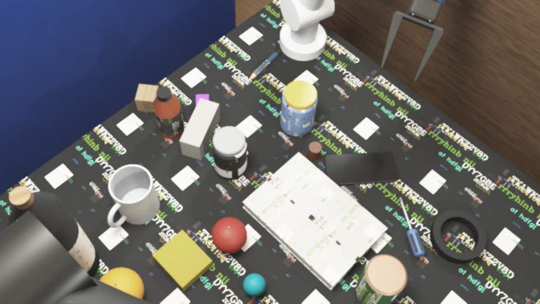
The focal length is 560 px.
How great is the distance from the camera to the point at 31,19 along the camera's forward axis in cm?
117.6

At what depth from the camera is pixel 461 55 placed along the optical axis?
4.498ft

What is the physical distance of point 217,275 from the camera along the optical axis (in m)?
1.081

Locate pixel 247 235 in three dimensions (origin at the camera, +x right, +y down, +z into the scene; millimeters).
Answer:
(-45, 168, 1124)

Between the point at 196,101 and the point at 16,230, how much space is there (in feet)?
2.635

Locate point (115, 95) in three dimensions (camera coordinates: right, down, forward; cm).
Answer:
(-43.0, -15.8, 155.6)

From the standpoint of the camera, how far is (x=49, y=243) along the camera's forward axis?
454 mm

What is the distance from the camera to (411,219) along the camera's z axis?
3.784 ft

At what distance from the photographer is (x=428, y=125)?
1.270m

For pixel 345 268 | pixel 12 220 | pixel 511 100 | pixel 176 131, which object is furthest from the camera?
pixel 511 100

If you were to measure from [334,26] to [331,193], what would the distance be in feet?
2.305

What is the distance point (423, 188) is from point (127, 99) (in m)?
0.879

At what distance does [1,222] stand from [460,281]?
916mm

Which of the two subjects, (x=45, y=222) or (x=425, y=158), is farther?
(x=425, y=158)

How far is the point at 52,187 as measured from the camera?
3.810ft

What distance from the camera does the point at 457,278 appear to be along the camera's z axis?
3.588 feet

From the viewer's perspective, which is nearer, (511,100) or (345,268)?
(345,268)

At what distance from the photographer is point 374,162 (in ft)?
3.961

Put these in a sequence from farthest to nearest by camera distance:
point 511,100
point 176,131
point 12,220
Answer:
point 511,100, point 176,131, point 12,220

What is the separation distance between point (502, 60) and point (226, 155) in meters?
0.686

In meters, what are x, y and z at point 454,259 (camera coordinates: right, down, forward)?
(0.360, 0.209, 1.093)

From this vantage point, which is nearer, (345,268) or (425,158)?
(345,268)

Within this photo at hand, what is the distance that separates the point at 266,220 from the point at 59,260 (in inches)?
26.78
